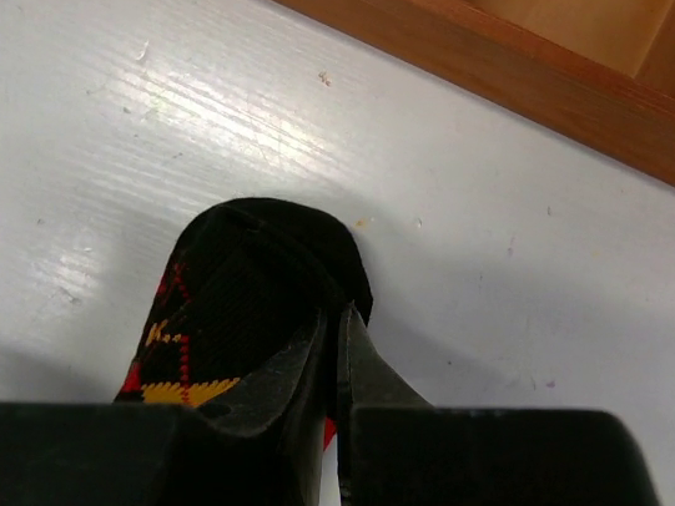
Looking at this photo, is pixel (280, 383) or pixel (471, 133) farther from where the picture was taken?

pixel (471, 133)

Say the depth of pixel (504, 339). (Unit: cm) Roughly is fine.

roughly 19 centimeters

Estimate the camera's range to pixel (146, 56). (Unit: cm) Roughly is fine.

roughly 19 centimeters

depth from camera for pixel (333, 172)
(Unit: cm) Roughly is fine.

roughly 19 centimeters

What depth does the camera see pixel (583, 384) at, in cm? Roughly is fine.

roughly 19 centimeters

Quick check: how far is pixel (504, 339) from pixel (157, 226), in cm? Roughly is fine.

roughly 14 centimeters

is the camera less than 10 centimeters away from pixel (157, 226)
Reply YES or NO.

NO

